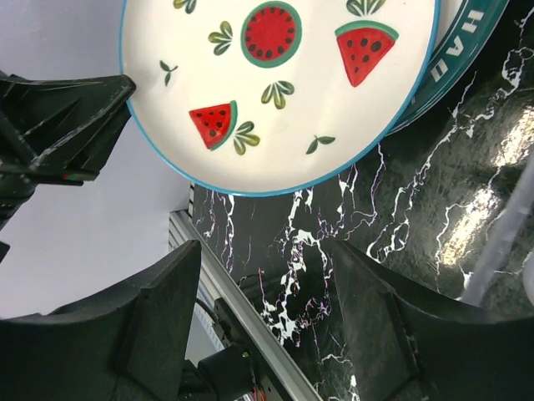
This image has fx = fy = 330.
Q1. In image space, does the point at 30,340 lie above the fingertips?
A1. No.

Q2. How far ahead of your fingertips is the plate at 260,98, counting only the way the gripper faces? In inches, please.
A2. About 4.5 in.

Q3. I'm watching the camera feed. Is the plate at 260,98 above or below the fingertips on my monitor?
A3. Above.

